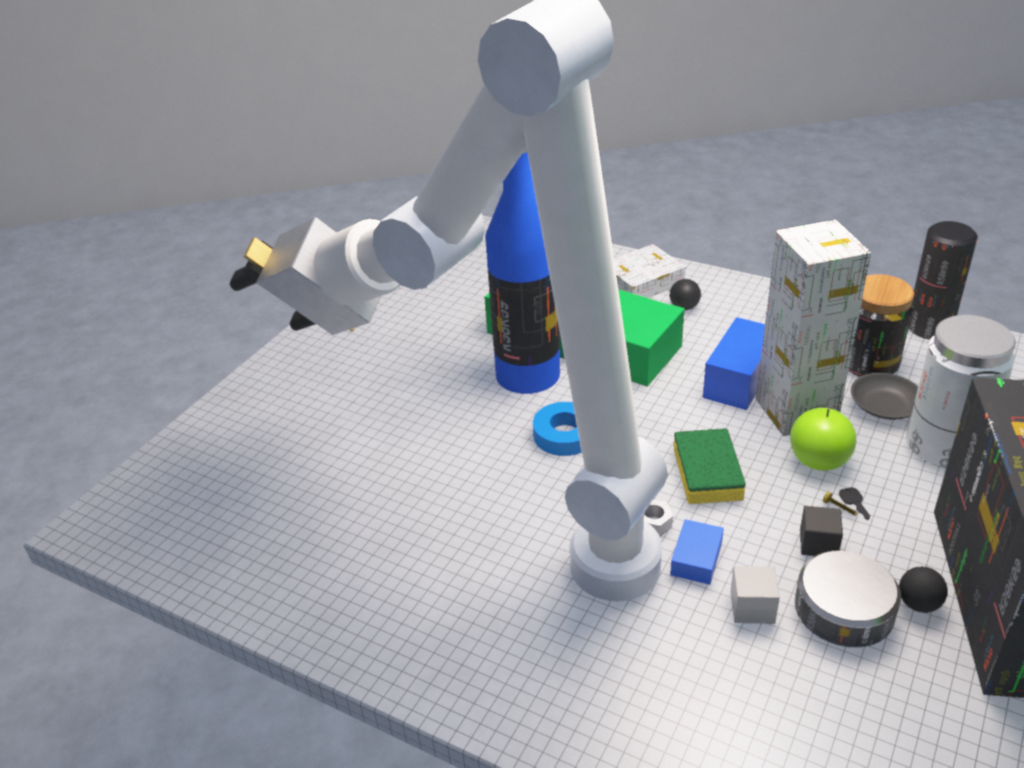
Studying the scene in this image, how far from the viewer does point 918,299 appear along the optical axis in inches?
46.24

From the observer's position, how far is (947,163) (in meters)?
3.369

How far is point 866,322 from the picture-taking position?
1.096 m

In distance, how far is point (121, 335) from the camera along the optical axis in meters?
2.803

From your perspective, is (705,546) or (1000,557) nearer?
(1000,557)

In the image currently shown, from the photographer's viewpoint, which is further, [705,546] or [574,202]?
[705,546]

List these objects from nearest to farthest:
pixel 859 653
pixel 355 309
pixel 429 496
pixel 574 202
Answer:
pixel 574 202 → pixel 859 653 → pixel 355 309 → pixel 429 496

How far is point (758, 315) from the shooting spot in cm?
125.2

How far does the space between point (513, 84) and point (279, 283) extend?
34.9cm

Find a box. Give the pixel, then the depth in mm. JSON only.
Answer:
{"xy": [810, 321], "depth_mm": 983}

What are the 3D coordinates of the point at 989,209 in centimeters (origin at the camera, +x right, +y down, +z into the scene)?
(147.5, -53.9, 311.2)

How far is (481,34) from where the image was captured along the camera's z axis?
3.257 meters

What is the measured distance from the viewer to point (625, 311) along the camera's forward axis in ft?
3.856

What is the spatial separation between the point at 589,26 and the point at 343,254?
1.013 ft

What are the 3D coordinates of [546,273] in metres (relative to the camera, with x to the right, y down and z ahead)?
(0.036, -0.117, 1.064)

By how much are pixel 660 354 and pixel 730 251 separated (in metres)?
1.935

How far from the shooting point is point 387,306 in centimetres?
131.1

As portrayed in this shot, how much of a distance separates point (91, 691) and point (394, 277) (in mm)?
1405
